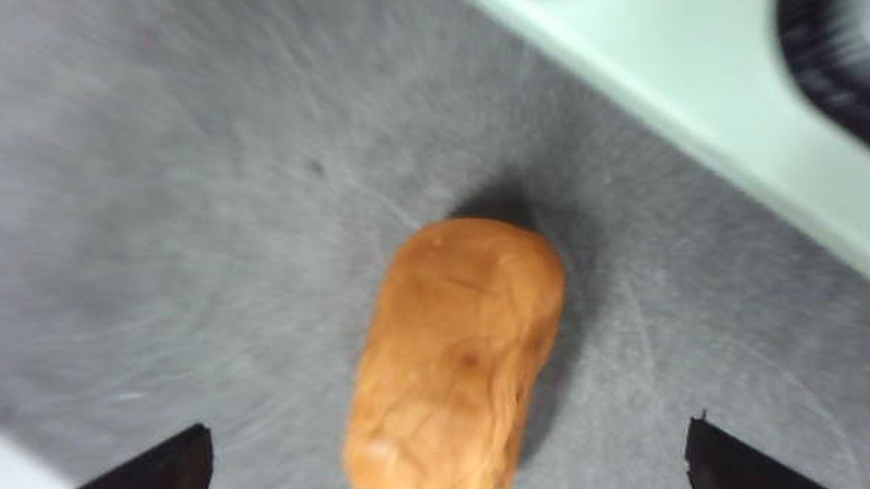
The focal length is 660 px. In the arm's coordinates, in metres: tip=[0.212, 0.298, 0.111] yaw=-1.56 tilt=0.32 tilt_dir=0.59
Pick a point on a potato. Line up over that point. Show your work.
Potato: pixel (455, 377)
Where the gripper would land: (480, 389)
Error right in the picture: about -0.006 m
Error up in the picture: about 0.002 m
Picture right, in the arm's axes = (cos(yaw), sin(yaw)) = (cos(-1.56), sin(-1.56)) = (0.011, -1.000)
Picture up, in the arm's axes = (-sin(yaw), cos(yaw)) = (1.000, 0.011)
Move = error right * picture right + error up * picture up = -0.006 * (0.011, -1.000) + 0.002 * (1.000, 0.011) = (0.002, 0.006) m
Target = tip + move = (0.212, 0.298) + (0.002, 0.006) = (0.214, 0.304) m
Distance to move = sqrt(0.002^2 + 0.006^2) = 0.006 m
Already lined up (within 0.02 m)? 0.006 < 0.02, so yes
